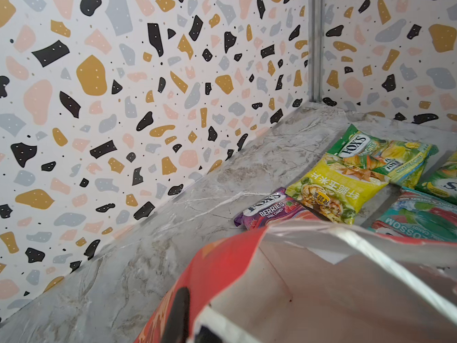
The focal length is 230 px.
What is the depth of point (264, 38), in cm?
61.4
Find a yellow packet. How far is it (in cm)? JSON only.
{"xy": [334, 189], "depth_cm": 44.0}
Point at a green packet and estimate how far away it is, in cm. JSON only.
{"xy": [393, 157], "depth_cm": 44.7}
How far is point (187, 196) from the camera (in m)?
0.605
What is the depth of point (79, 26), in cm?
39.9
